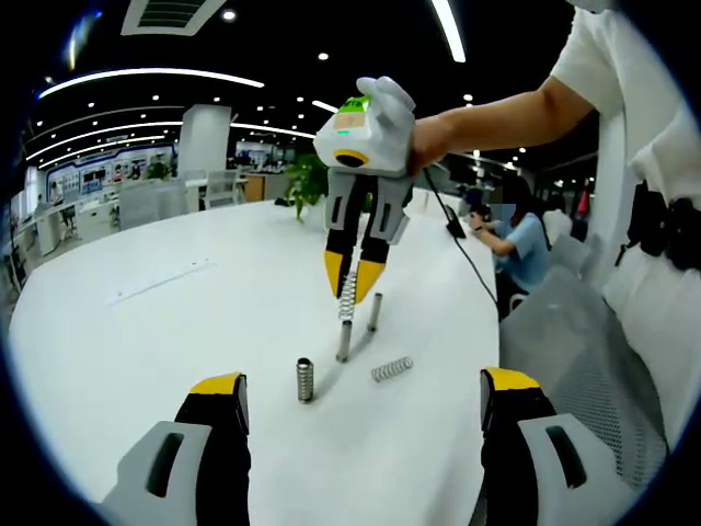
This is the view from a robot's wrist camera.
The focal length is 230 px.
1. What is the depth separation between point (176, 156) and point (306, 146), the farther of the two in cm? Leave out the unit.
209.4
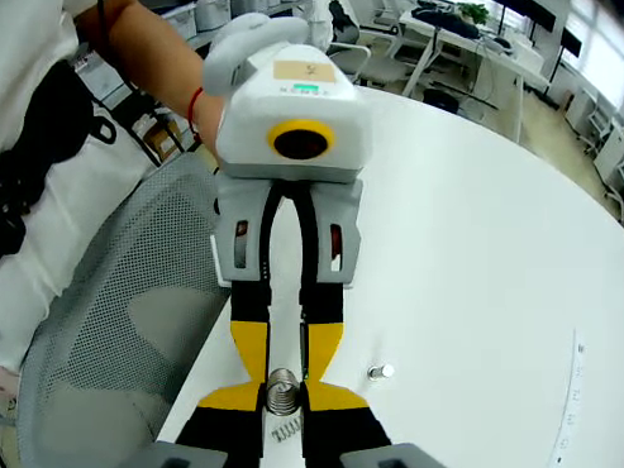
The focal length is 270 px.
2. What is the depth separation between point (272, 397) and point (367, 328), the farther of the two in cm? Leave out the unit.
20.4
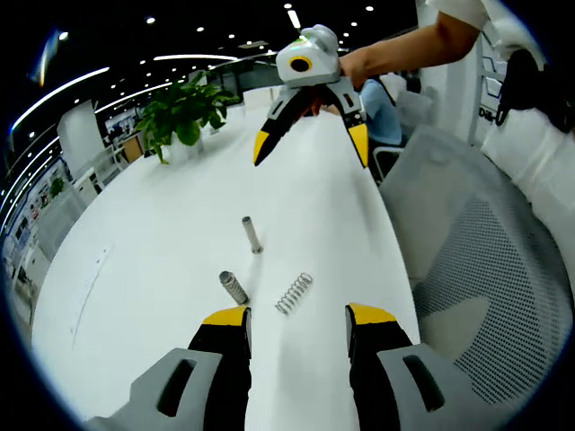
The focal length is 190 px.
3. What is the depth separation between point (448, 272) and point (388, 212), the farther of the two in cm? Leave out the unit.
13.4
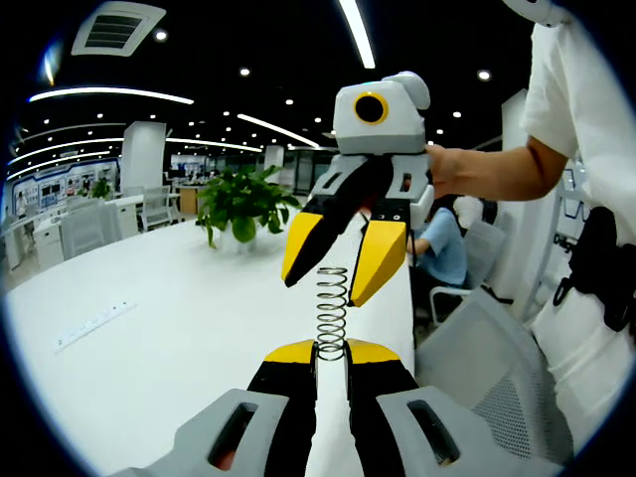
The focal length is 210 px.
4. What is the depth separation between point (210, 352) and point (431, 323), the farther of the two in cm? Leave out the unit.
76.5
